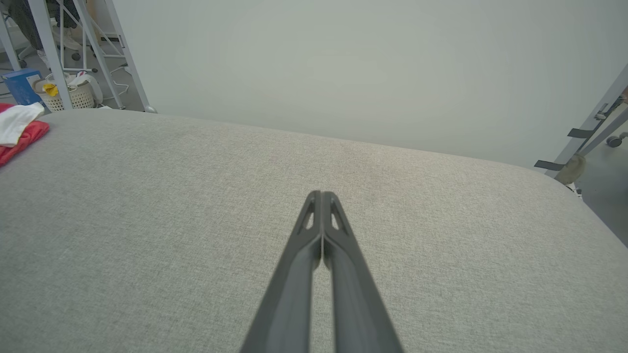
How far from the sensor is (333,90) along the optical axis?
1.845 ft

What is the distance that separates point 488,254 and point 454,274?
0.06 metres

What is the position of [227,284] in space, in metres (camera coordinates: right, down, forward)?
(-0.073, 0.093, 0.204)

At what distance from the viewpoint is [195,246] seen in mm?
229

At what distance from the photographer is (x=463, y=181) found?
1.148 ft

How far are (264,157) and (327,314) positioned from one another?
0.737ft

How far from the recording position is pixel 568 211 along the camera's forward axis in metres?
0.33

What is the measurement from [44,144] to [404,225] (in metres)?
0.53

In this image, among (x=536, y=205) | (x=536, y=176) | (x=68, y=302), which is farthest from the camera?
(x=536, y=176)

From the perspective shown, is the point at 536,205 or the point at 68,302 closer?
the point at 68,302

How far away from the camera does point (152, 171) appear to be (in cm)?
30.9

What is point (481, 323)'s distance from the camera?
0.19 meters

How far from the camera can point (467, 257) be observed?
24.2 cm

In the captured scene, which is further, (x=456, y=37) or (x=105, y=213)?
(x=456, y=37)

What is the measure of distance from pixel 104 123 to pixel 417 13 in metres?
0.60

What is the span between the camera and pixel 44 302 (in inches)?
7.26

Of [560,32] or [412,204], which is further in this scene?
[560,32]

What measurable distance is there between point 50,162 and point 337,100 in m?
0.52

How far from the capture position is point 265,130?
43.3cm

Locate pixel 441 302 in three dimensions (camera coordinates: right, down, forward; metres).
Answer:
(0.111, 0.110, 0.206)

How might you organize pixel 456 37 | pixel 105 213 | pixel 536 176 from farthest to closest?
pixel 456 37 > pixel 536 176 > pixel 105 213

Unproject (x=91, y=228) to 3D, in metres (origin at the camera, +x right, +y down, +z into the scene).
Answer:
(-0.225, 0.054, 0.238)

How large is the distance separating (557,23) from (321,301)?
1.936 ft
